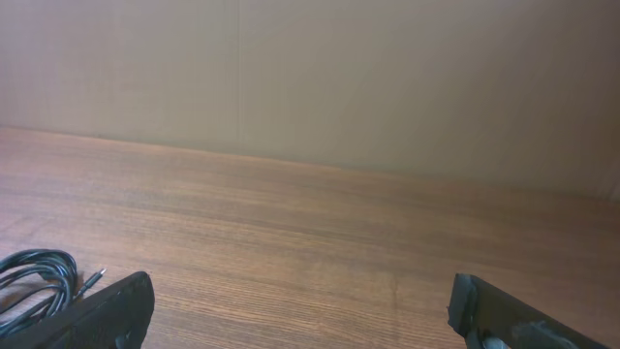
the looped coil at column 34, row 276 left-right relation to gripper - left
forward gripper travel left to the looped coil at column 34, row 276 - 18 cm
